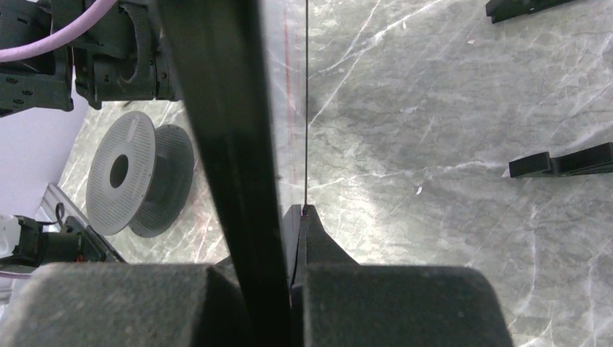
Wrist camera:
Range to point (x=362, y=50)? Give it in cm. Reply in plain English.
Seen from the camera, point (x=362, y=50) lies at a depth of 37.4 centimeters.
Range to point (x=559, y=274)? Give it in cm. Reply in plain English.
Seen from the camera, point (x=559, y=274) lies at a depth of 23.1 centimeters.
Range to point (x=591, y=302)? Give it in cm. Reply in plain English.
Seen from the camera, point (x=591, y=302) lies at a depth of 21.8 centimeters.
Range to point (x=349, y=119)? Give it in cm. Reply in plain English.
Seen from the camera, point (x=349, y=119) lies at a depth of 36.2 centimeters.
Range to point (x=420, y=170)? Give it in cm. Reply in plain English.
Seen from the camera, point (x=420, y=170) lies at a depth of 30.4 centimeters.
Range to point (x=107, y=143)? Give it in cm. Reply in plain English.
Seen from the camera, point (x=107, y=143) lies at a depth of 54.2 centimeters.
